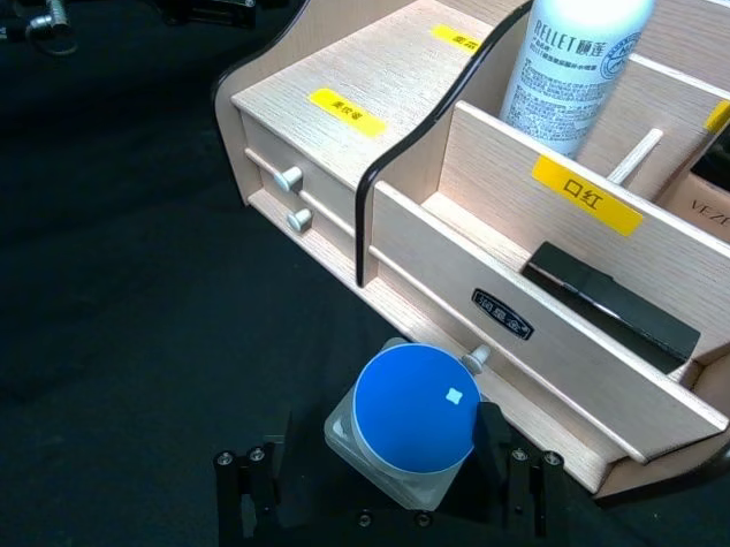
Q1. closest to cam between the tiered storage box at column 506, row 226 and the point at column 573, row 77? Use a full sentence.
A1. In the depth comparison of the tiered storage box at column 506, row 226 and the point at column 573, row 77, the closer one is the point at column 573, row 77.

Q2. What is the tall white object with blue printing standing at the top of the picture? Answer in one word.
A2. Bottle

Q3. the depth at the black cloth at column 114, row 285? [meters] Use a full sentence.
A3. Measured from the camera, the black cloth at column 114, row 285 is 0.281 m away.

Q4. Would you say the small knob at column 477, row 358 or the point at column 416, row 409 is farther from the camera? Use a full sentence.
A4. Of the small knob at column 477, row 358 and the point at column 416, row 409, the one with the larger depth is the small knob.

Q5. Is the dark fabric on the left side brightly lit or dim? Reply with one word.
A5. Dim

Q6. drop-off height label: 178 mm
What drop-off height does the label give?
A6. The label gives a drop-off height of 178 mm.

Q7. How long would a straight line from the small knob at column 477, row 358 to the black cloth at column 114, row 285 be? [meters] Use a full sentence.
A7. The vector from the small knob at column 477, row 358 to the black cloth at column 114, row 285 has a length of 0.223 m.

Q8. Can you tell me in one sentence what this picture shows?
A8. A gripper holds a small container with a blue top in front of a light wooden cosmetics organizer on a dark cloth.

